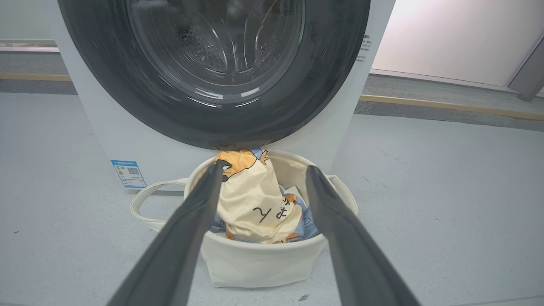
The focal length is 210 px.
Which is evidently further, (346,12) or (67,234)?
(67,234)

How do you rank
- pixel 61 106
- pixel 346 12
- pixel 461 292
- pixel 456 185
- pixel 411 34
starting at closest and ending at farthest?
pixel 346 12
pixel 461 292
pixel 456 185
pixel 61 106
pixel 411 34

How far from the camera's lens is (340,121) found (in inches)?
19.17

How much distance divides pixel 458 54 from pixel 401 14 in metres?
0.520

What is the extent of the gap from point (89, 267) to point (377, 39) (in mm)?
780

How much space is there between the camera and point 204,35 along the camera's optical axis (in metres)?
0.400

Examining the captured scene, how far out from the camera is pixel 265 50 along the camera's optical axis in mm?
412

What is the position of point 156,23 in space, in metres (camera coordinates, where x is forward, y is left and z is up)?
(0.374, 0.209, 0.228)

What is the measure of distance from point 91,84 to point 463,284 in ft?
3.260

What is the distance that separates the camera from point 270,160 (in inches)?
21.06

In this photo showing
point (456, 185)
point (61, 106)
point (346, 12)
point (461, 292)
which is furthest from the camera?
point (61, 106)

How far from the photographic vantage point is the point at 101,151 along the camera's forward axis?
0.775 meters

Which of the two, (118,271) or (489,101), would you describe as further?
(489,101)

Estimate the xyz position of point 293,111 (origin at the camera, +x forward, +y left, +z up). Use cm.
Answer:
(41.8, -4.4, 7.2)

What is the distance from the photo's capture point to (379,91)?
1.232 m

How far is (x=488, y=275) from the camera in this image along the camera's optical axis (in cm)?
53.3

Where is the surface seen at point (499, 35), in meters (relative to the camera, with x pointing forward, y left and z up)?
(1.242, -1.473, 0.725)

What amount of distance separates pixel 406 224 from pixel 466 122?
1.097 m

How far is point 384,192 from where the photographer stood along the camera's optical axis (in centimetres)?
74.6

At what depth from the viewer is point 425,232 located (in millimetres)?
628

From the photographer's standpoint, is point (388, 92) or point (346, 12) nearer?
point (346, 12)

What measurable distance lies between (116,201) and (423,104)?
60.10 inches

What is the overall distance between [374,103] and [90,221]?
4.382 ft
